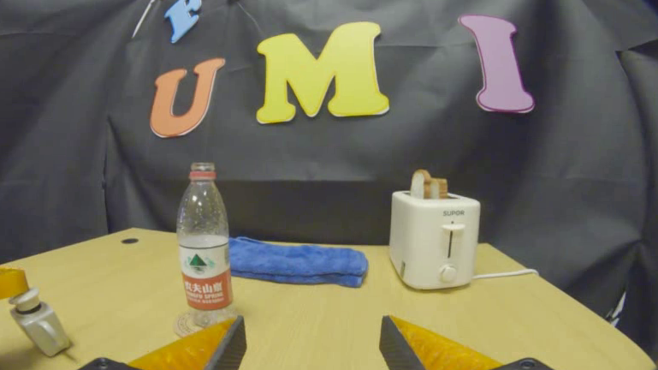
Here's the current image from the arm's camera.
1. Depth to point column 126, row 145, please. (Unit: inches)
Somewhere near 34.1 inches.
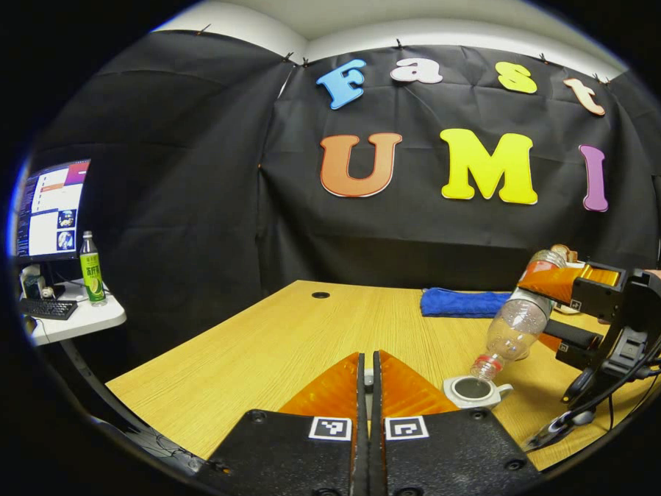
2. Depth to point column 246, row 256, please. (Unit: inches)
Somewhere near 34.0 inches.
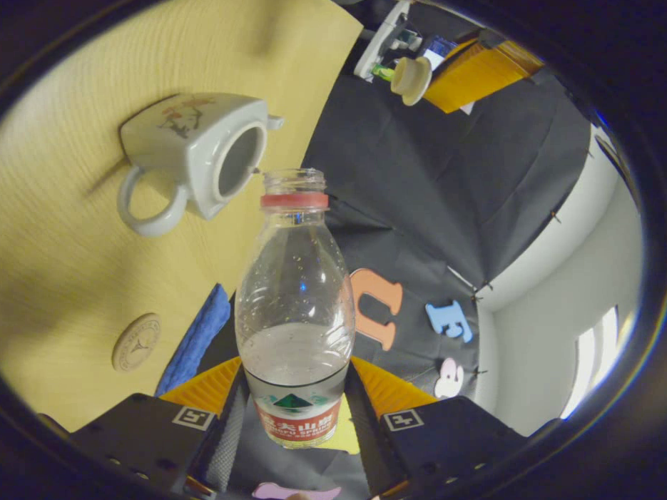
3. Depth to point column 302, row 380, please. (Unit: inches)
Somewhere near 3.4 inches.
